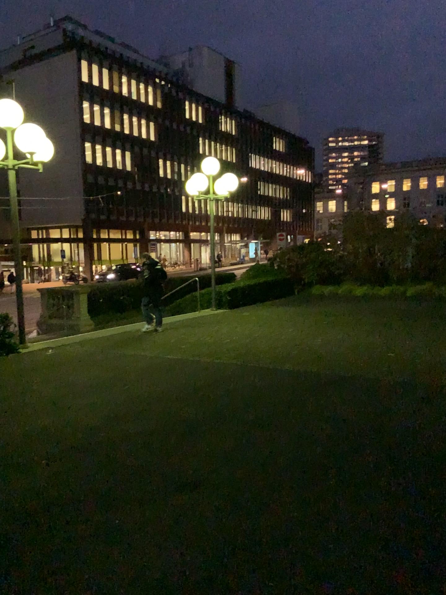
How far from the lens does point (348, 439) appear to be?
4.12 meters

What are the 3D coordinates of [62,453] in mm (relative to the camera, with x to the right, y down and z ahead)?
(-1295, 1319, 4008)

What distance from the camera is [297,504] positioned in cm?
311

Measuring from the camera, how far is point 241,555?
8.51ft

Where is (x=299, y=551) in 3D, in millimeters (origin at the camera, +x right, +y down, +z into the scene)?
(413, 1382, 2623)

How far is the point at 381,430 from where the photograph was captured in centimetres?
430

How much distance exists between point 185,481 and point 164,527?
1.93ft

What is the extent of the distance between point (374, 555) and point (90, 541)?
1537mm

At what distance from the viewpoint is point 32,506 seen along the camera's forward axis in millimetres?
3146

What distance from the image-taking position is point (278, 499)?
10.4ft

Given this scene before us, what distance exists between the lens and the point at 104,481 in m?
3.48

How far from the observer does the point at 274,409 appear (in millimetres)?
4902

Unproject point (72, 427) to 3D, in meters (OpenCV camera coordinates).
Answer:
(-1.40, 1.27, 4.59)

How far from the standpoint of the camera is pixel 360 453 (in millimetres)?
3842
